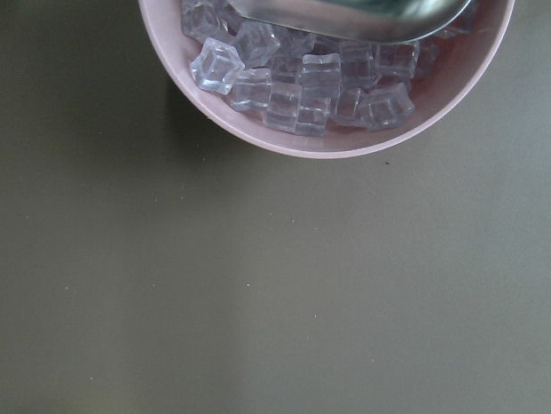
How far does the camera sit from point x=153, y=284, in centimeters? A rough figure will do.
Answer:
Depth: 33 centimeters.
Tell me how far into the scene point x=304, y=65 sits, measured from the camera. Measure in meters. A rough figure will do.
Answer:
Point x=304, y=65 sits about 0.26 meters away.
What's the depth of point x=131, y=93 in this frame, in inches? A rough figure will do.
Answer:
Roughly 13 inches from the viewpoint.
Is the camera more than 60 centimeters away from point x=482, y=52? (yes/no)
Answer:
No
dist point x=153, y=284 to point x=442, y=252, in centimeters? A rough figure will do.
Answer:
About 23 centimeters apart.
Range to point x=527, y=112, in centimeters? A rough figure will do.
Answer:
It's 31 centimeters away.
